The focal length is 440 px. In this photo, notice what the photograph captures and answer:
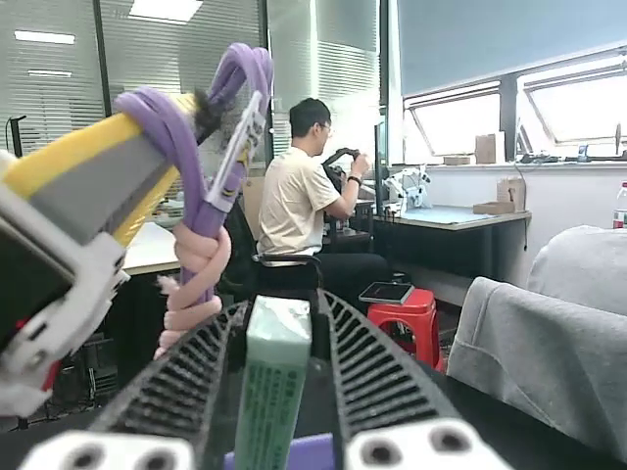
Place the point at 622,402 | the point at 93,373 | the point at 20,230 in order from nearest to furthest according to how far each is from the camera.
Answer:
the point at 20,230, the point at 622,402, the point at 93,373

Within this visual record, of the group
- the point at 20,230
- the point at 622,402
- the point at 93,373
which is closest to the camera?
the point at 20,230

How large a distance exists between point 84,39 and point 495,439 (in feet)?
8.38

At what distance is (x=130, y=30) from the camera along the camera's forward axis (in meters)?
2.36

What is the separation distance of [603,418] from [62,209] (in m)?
0.55

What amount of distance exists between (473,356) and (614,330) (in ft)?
0.59

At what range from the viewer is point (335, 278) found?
6.063 feet

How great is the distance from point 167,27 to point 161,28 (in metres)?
0.03

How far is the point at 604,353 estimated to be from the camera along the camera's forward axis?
460mm

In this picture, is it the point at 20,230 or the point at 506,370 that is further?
the point at 506,370

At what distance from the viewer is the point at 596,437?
46.7 centimetres

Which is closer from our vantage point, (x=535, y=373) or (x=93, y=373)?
(x=535, y=373)

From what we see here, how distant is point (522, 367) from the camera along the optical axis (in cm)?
53.2

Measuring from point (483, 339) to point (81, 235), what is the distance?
0.56 m

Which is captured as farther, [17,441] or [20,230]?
[17,441]

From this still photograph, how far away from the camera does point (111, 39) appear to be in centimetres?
233.3

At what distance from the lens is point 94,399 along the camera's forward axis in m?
1.88

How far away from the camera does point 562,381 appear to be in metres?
0.49

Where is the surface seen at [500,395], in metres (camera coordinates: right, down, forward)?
(0.240, 0.207, 0.557)

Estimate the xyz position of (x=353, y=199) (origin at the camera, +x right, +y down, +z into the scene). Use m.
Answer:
(0.183, -0.123, 1.802)

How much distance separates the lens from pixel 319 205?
1752mm

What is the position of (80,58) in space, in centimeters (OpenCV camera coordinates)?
(-116.9, -88.0, 229.2)

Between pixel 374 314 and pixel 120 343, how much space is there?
925mm
